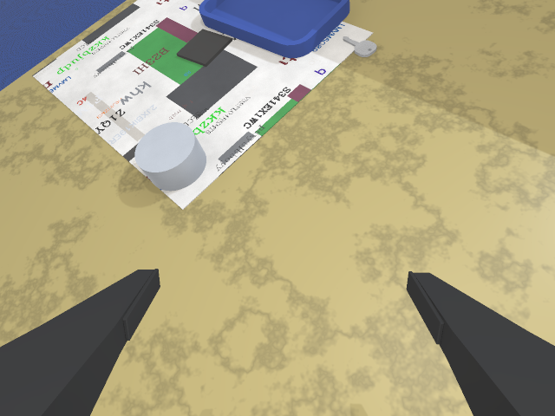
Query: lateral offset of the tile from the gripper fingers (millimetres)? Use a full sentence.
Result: I need to move sideways to line up with the tile, and the move is 103 mm to the left.
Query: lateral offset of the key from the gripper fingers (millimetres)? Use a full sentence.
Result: I need to move sideways to line up with the key, and the move is 88 mm to the right.
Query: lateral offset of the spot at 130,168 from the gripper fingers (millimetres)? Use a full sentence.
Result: I need to move sideways to line up with the spot at 130,168, and the move is 167 mm to the left.
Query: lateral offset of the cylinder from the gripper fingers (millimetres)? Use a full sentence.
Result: I need to move sideways to line up with the cylinder, and the move is 108 mm to the left.
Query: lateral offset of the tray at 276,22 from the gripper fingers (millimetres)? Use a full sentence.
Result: I need to move sideways to line up with the tray, and the move is 11 mm to the left.
